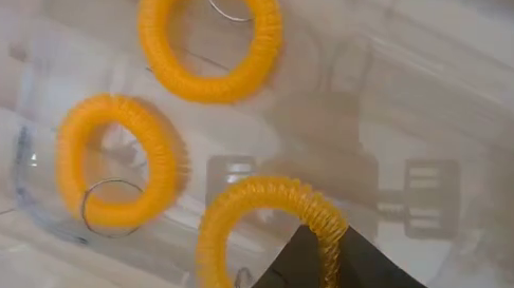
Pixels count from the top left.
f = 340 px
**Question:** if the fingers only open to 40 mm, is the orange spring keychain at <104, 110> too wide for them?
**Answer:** Yes

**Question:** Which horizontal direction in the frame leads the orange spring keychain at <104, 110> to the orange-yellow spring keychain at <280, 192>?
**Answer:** Right

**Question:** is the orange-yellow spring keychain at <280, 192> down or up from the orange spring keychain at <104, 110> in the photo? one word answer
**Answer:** Down

